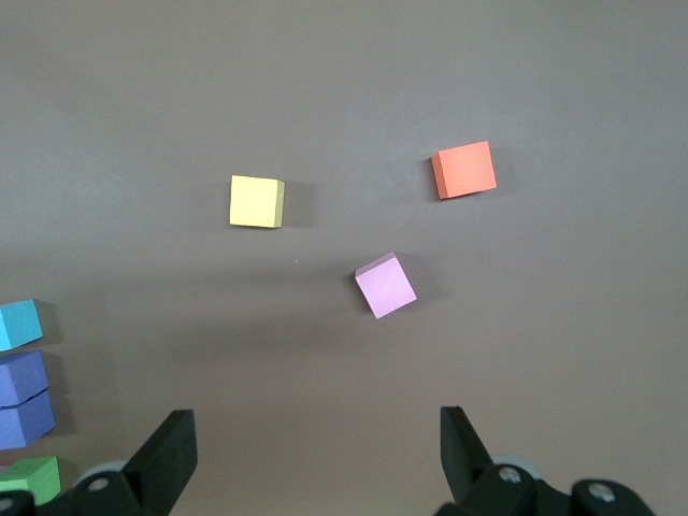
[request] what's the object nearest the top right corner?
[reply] an orange cube
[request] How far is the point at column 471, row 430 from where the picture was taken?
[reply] 12.5 centimetres
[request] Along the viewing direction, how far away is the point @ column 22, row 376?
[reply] 59.3 centimetres
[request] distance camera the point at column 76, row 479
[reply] 65.8 centimetres
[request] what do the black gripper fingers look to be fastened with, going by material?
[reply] metal screws, by the look
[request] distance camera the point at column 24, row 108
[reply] 59.0 centimetres
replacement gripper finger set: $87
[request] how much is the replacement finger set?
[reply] $87
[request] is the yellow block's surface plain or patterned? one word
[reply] plain
